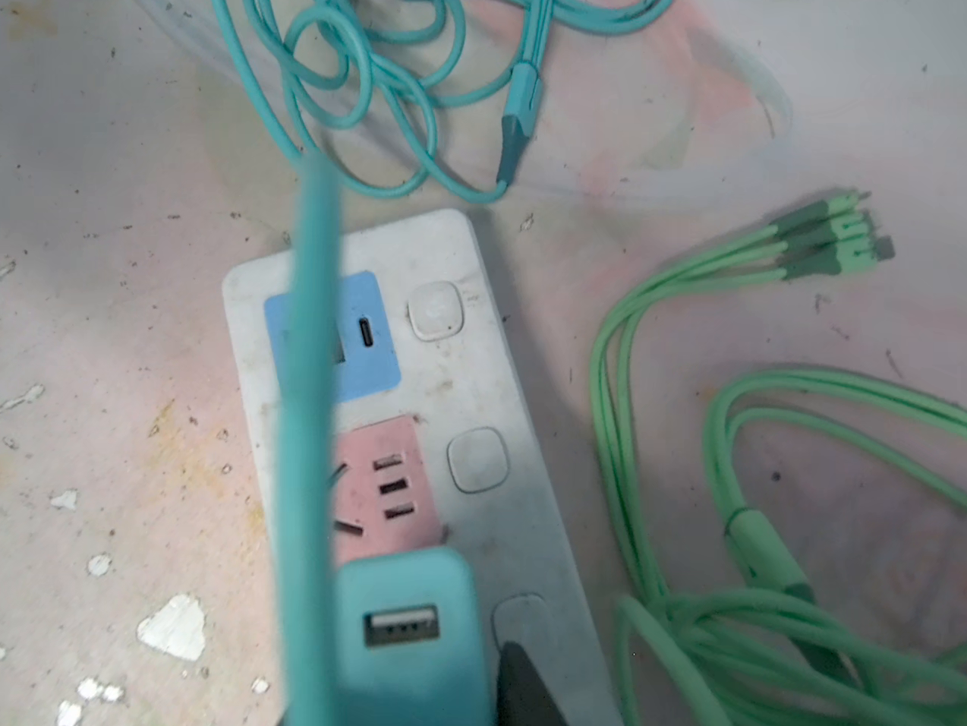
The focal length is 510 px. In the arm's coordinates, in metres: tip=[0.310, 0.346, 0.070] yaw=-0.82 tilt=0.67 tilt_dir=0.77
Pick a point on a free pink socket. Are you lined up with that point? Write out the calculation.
Free pink socket: at (385, 516)
Going straight down, the gripper lands at: (405, 675)
Offset right in the image ≈ -0.005 m
Offset up in the image ≈ 0.025 m
Image right, in the arm's axes = (cos(yaw), sin(yaw)) = (cos(-0.82), sin(-0.82)) = (0.682, -0.731)
Image up, in the arm's axes = (-sin(yaw), cos(yaw)) = (0.731, 0.682)
Move = offset right · image right + offset up · image up = -0.005 · (0.682, -0.731) + 0.025 · (0.731, 0.682) = (0.015, 0.021) m
New position = tip + move = (0.310, 0.346) + (0.015, 0.021) = (0.325, 0.367) m
Length of the move = √(0.015² + 0.021²) = 0.026 m
Lined up (within 0.02 m)? 0.026 ≥ 0.02, so no
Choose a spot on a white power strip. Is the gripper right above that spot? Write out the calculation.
White power strip: at (456, 389)
Going straight down, the gripper lands at: (405, 675)
Offset right in the image ≈ 0.014 m
Offset up in the image ≈ 0.058 m
Image right, in the arm's axes = (cos(yaw), sin(yaw)) = (cos(-0.82), sin(-0.82)) = (0.682, -0.731)
Image up, in the arm's axes = (-sin(yaw), cos(yaw)) = (0.731, 0.682)
Move = offset right · image right + offset up · image up = 0.014 · (0.682, -0.731) + 0.058 · (0.731, 0.682) = (0.052, 0.029) m
New position = tip + move = (0.310, 0.346) + (0.052, 0.029) = (0.362, 0.375) m
Length of the move = √(0.052² + 0.029²) = 0.060 m
Lined up (within 0.02 m)? 0.060 ≥ 0.02, so no
